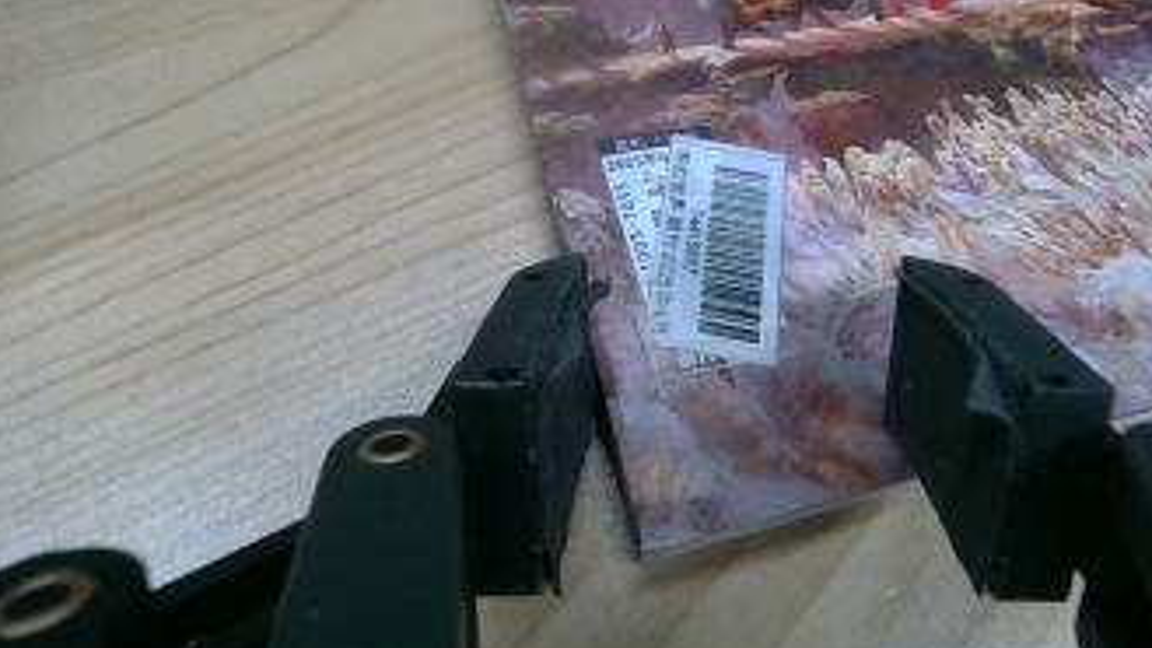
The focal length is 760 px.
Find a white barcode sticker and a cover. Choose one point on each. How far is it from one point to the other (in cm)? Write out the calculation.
White barcode sticker: at (716, 260), depth ≈ 10.4 cm
Cover: at (975, 61), depth ≈ 14.7 cm
Offset across the image ≈ 6.7 cm
Depth offset = 14.7 - 10.4 = 4.3 cm
Total distance = sqrt(offset across the image^2 + depth offset^2) = sqrt(6.7^2 + 4.3^2) = 8.0 cm
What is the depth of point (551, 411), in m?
0.075
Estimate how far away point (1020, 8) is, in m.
0.161
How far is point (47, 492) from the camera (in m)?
0.091
